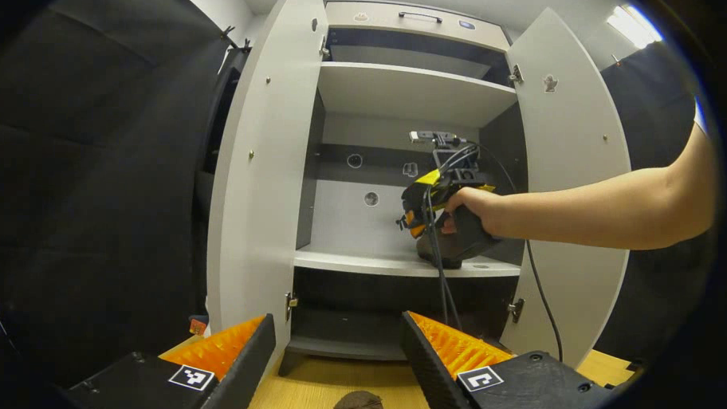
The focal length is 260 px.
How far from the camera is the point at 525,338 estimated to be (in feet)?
1.156

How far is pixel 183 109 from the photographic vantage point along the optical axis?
688 mm

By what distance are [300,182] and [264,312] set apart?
25.2 centimetres

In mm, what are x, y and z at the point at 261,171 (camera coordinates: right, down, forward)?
(-108, -40, 253)

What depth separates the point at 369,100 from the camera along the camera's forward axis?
0.621 meters

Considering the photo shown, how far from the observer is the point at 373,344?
44.9 centimetres

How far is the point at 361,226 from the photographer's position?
2.284 ft

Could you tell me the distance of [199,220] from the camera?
782mm

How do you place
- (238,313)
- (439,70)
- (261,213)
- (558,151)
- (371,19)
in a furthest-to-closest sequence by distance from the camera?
(439,70) > (371,19) > (558,151) > (261,213) > (238,313)

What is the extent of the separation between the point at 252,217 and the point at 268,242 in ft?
0.212

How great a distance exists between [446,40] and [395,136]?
0.351 metres

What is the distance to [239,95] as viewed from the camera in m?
0.188

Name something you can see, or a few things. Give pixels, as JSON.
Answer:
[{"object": "bare forearm", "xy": [603, 206]}, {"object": "cable", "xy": [546, 306]}]

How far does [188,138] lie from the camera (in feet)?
2.417

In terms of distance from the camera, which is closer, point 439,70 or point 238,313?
point 238,313

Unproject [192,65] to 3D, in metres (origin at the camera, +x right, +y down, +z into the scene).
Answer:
(-0.645, -0.616, 0.674)

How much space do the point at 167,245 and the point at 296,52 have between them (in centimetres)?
76.8

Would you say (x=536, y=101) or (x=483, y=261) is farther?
(x=483, y=261)
